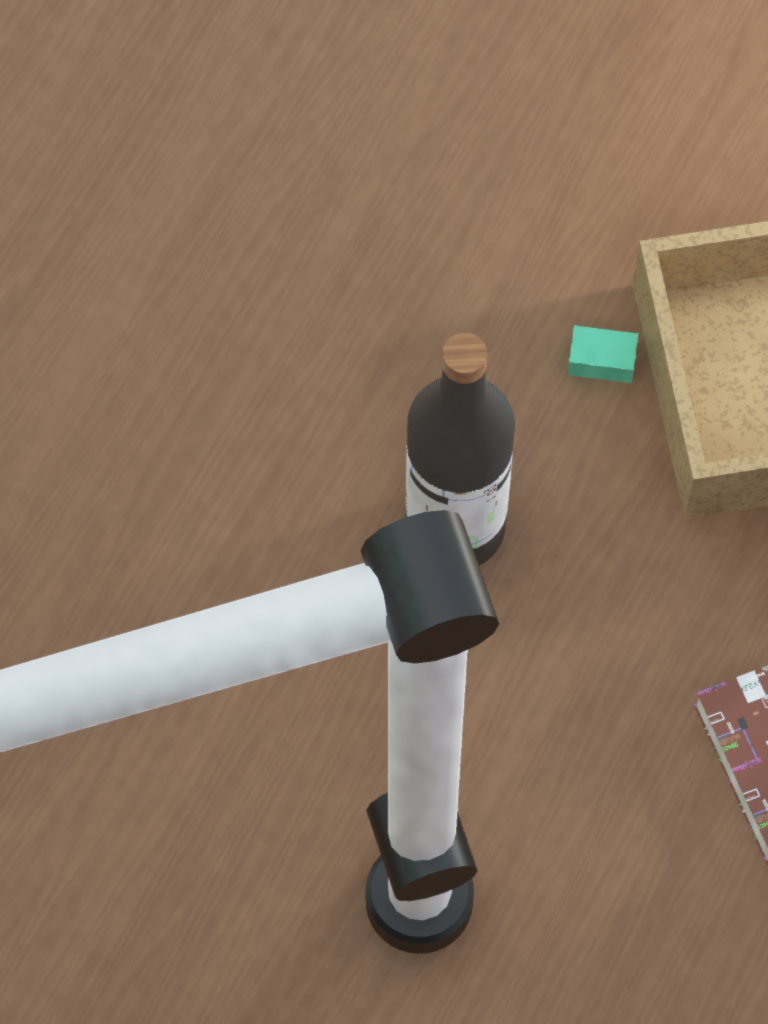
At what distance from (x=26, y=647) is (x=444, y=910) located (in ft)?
1.235

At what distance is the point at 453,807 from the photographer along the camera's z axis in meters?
2.115

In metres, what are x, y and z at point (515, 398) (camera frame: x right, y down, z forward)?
(0.101, -0.087, 2.517)

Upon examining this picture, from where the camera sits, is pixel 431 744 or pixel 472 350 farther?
pixel 472 350

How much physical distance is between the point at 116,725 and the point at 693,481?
0.462 metres

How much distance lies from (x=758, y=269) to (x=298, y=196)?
0.366 m

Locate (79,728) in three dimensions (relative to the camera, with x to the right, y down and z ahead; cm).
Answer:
(-17.3, 12.3, 185.8)

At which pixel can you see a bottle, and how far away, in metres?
(462, 446), 2.273 metres

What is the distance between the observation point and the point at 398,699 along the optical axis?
1.911 metres

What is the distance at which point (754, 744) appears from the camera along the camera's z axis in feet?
7.811

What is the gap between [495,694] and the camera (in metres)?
2.424

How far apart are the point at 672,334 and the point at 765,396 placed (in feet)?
0.350

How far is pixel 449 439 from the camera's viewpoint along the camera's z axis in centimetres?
227.0

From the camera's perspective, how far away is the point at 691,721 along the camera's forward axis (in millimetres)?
2416

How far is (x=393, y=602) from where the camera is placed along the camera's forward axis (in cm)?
176.4

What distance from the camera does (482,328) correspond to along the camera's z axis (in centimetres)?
254.0

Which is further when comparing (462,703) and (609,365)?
(609,365)
